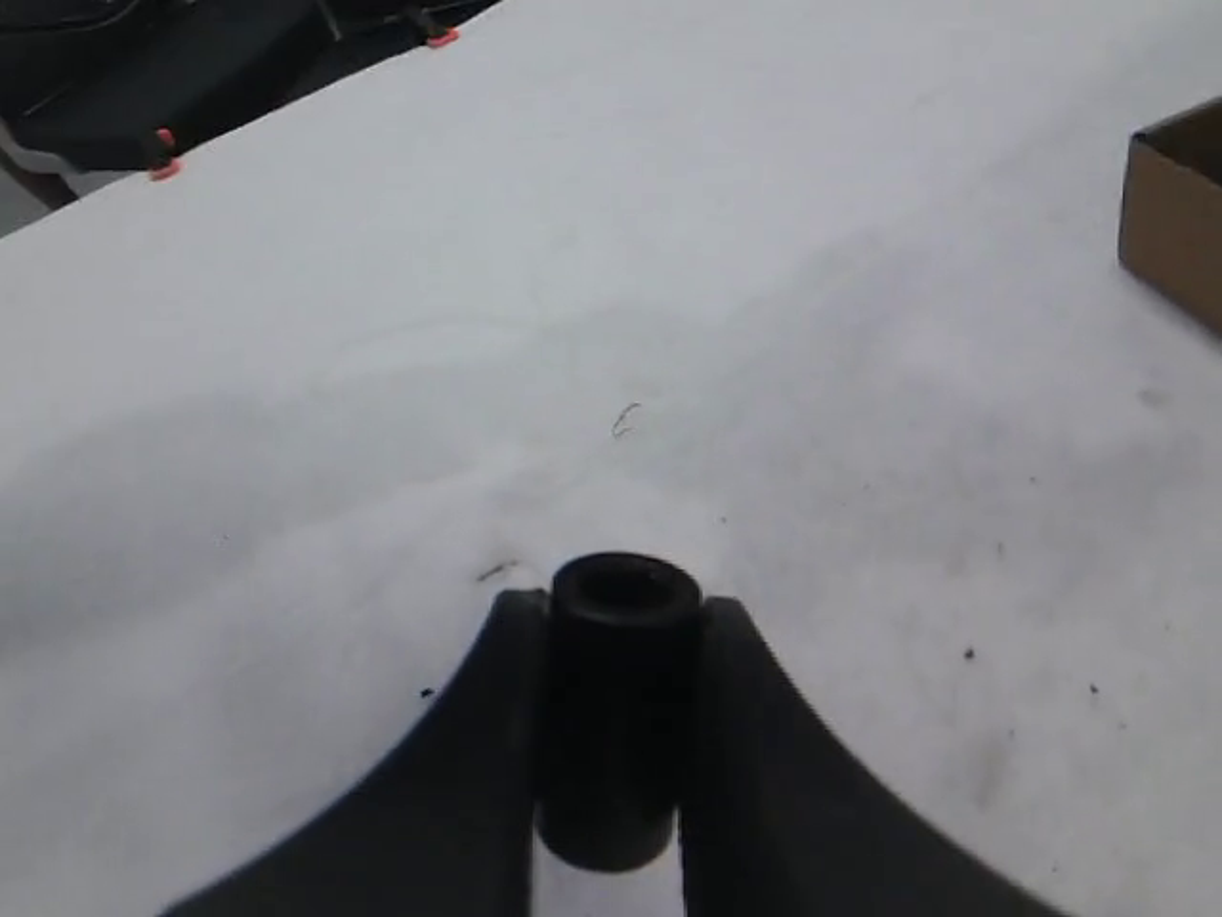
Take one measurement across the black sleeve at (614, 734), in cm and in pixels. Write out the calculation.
True size ≈ 3.8 cm
Opposite edges: (602, 872), (632, 552)
Size in pixels = √((632 - 602)² + (872 - 552)²) = 321 px
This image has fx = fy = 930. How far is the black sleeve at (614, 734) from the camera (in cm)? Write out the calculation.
Distance from the camera = focal length · true size / size in pixels = 930 · 3.8 / 321 = 11.0 cm
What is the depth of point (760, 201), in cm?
41.2
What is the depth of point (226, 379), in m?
0.414
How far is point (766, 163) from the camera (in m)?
0.432
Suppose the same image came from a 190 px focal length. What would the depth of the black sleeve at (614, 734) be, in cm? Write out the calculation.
Distance from the camera = focal length · true size / size in pixels = 190 · 3.8 / 321 = 2.2 cm
